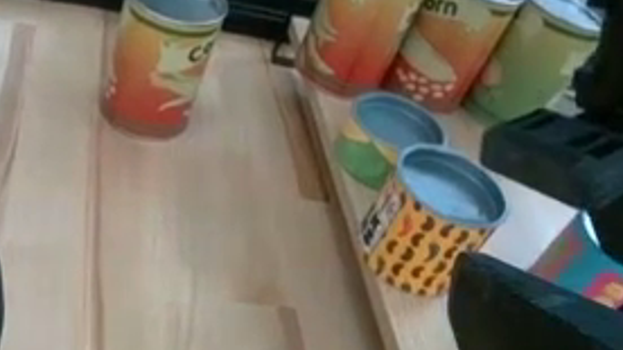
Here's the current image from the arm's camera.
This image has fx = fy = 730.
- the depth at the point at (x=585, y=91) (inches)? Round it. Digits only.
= 15
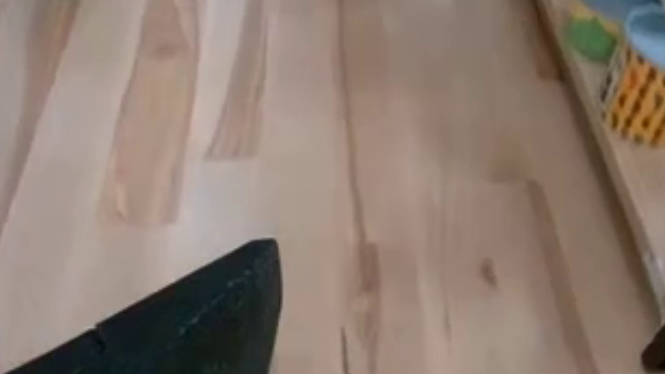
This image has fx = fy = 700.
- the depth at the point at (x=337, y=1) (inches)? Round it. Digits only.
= 22
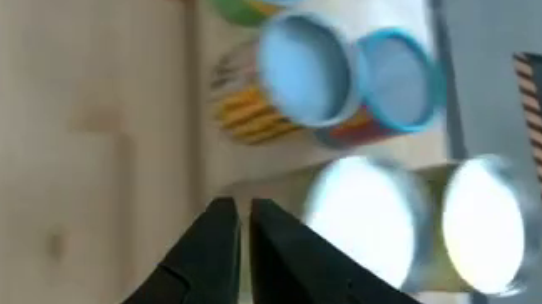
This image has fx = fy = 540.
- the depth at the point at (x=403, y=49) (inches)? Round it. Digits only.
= 13
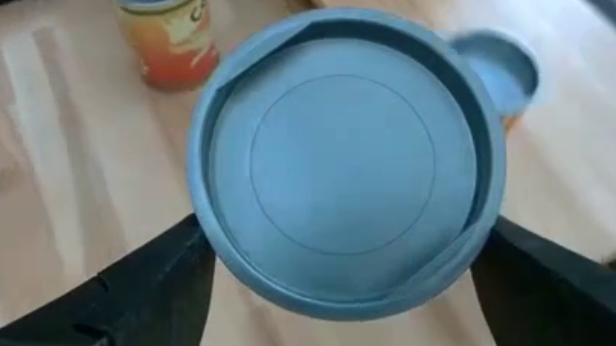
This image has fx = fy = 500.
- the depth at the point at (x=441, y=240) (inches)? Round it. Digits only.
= 4
